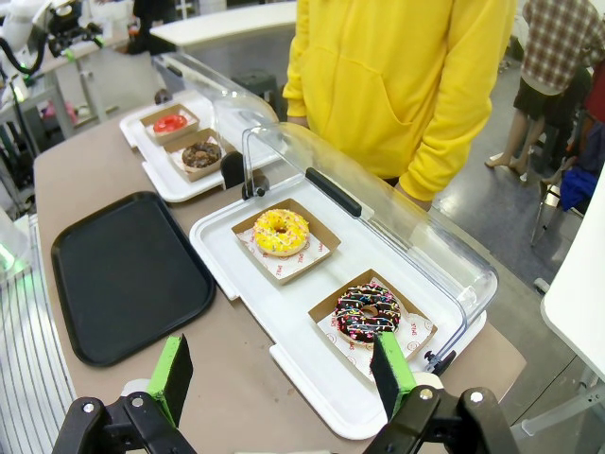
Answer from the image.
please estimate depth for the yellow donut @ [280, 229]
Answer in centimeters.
It's roughly 60.1 cm from the lens.

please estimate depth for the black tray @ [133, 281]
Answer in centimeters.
It's roughly 57.1 cm from the lens.

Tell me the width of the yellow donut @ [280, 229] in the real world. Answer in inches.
3.7 in wide.

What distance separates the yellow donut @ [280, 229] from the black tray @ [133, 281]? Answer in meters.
roughly 0.282 m

